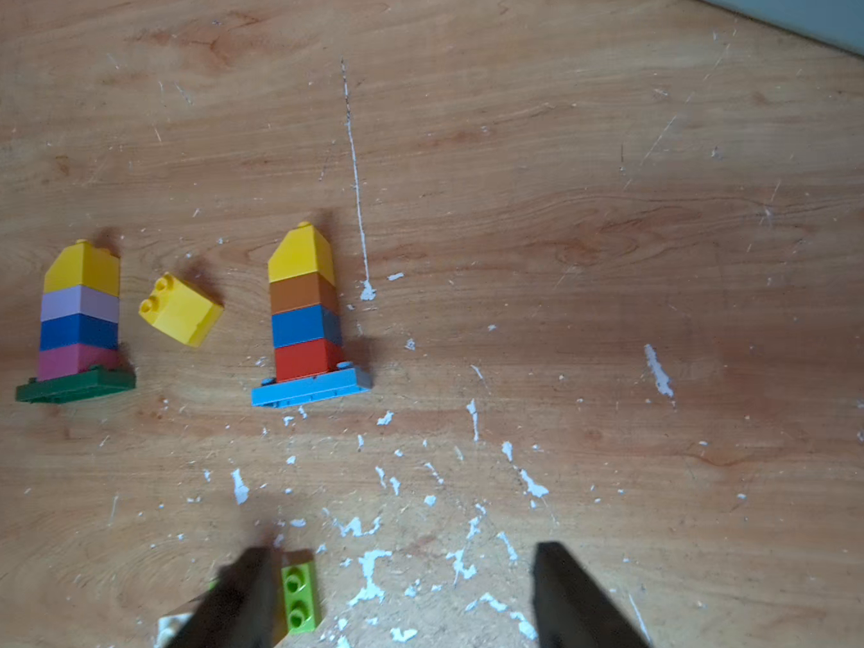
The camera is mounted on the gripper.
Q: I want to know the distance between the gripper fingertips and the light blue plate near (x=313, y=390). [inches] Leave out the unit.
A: 6.3
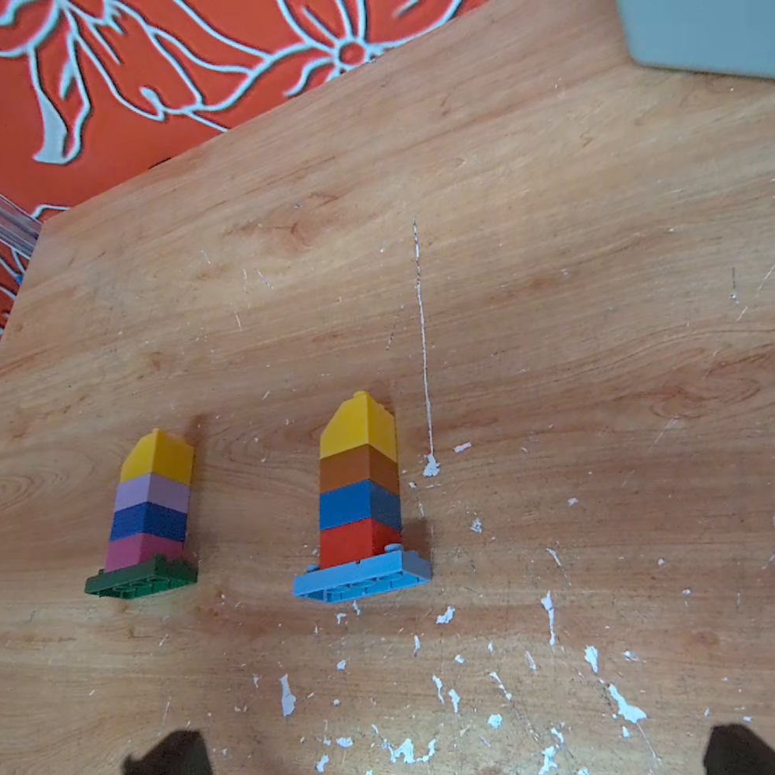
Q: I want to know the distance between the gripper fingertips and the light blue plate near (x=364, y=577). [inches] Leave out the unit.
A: 6.6
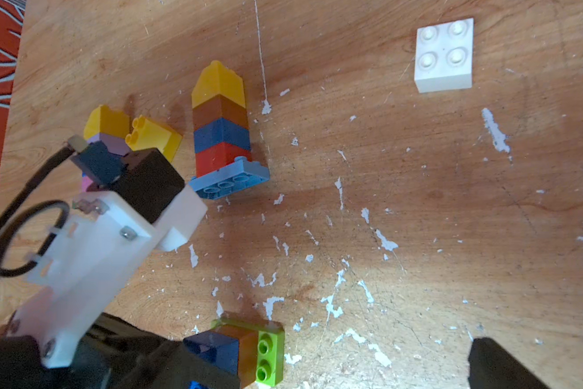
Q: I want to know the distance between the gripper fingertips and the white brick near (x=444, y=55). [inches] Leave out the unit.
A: 6.4
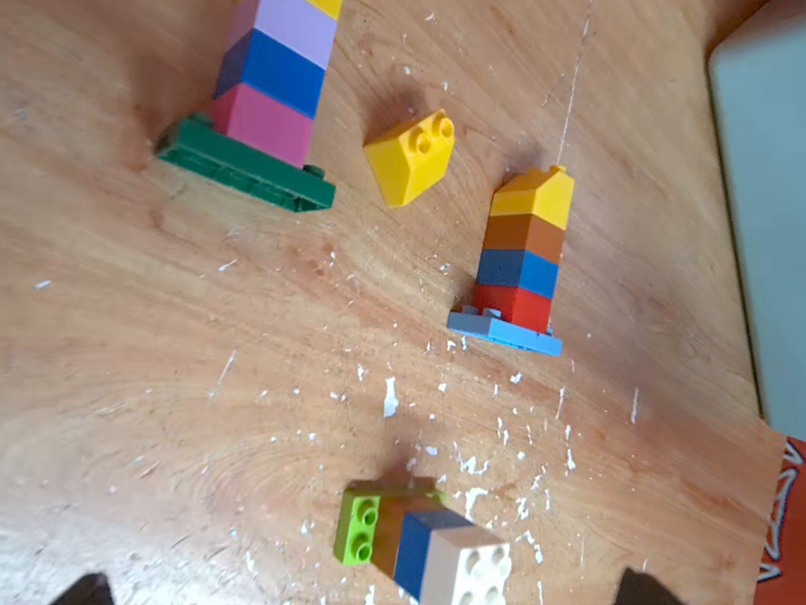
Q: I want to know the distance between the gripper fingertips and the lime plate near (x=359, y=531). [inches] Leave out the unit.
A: 6.7
